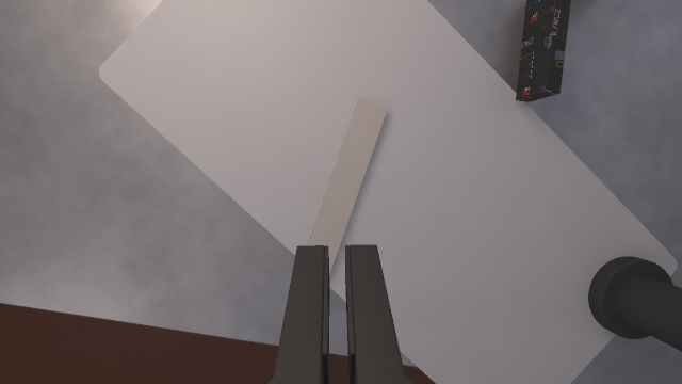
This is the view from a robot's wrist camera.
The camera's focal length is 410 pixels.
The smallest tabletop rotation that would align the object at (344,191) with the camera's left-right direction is 71°.
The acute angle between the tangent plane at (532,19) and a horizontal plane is 90°.
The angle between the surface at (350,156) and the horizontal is 0°.
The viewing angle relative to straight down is 6°.
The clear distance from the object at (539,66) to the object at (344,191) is 14.2 cm.
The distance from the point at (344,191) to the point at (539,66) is 22.8 cm.
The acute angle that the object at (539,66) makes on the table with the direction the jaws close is 84°.
